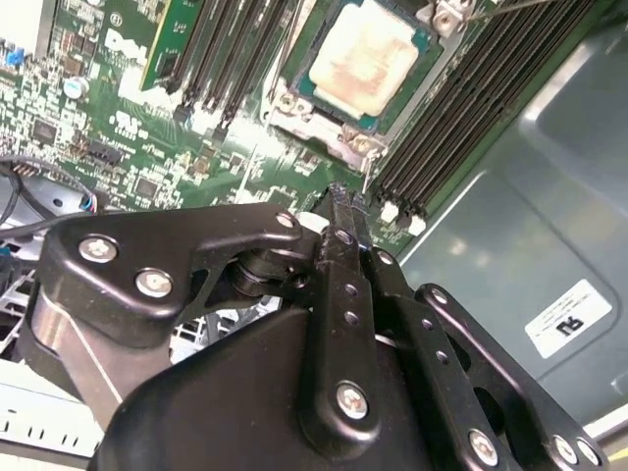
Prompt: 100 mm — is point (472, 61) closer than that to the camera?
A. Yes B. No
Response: B

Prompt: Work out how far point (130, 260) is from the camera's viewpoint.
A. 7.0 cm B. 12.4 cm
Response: A

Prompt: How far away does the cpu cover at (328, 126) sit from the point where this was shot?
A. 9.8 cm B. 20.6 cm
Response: B

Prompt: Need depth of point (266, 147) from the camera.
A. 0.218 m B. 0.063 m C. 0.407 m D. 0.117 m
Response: A

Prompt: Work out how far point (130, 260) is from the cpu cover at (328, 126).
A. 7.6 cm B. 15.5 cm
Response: B

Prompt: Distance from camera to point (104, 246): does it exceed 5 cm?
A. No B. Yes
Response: B

